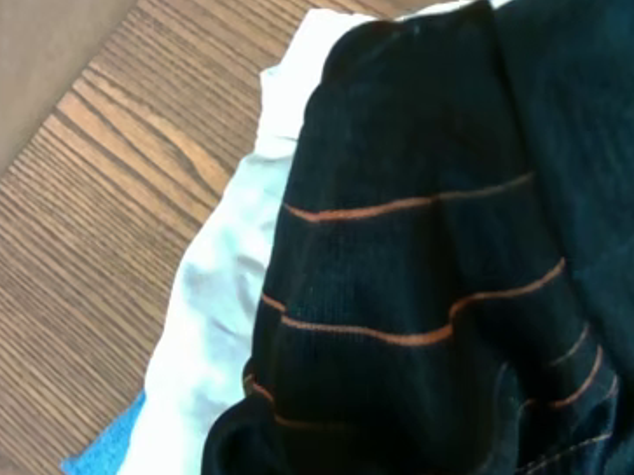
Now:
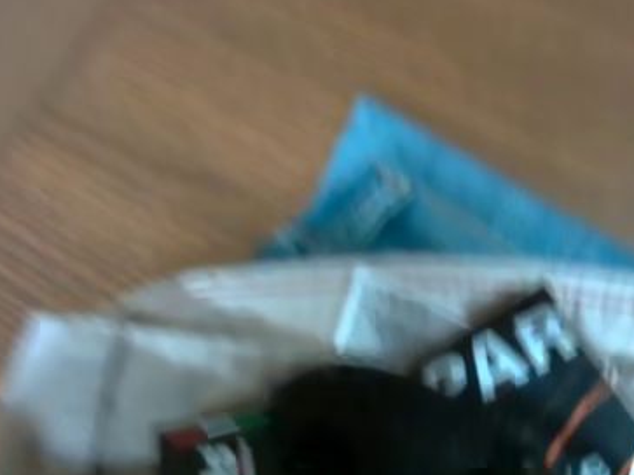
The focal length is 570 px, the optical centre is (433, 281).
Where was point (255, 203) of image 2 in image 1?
out of view
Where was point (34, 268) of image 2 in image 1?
[221, 38]
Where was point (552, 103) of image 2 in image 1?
out of view
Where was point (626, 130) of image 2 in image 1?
out of view
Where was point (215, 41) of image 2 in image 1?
out of view
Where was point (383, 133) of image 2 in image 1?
out of view
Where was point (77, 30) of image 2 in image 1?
out of view
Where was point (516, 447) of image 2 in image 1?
moved
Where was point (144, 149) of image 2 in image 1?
out of view
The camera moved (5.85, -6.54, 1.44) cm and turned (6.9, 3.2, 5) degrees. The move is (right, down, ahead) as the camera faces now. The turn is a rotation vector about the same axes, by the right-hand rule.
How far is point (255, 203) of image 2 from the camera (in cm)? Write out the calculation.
Match in image 1: out of view, so can't triangulate
Estimated depth ≈ 25.2 cm
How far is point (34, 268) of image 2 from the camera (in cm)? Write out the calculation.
Match in image 1: (221, 38)
Lens distortion: small
Without the rotation = (221, 38) rotated by (-6.9, -3.2, -5) degrees = (176, 131)
Parallax in x = 176 − 34 = 142 px
Pixels from centre = 176 − 433 = -257 px
Depth = (focal length × move right − pixels from centre × move ahead) / parallax = (570 × 5.85 − (-257) × 1.44) / 142 = (3334.5 − (-370.08)) / 142 = 3704.58 / 142 = 26.1 cm
